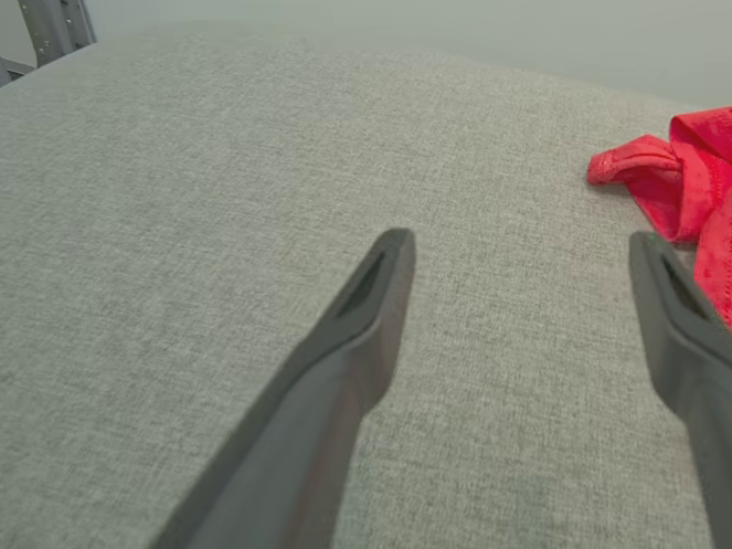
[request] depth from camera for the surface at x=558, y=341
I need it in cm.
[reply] roughly 18 centimeters
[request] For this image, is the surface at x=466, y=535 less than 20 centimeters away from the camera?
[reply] yes
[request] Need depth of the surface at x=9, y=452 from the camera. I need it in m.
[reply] roughly 0.17 meters
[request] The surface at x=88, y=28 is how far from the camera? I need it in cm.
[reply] roughly 83 centimeters
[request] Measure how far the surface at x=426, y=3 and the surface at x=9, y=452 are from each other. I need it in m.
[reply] roughly 0.61 meters
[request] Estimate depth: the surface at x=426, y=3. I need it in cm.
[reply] roughly 62 centimeters
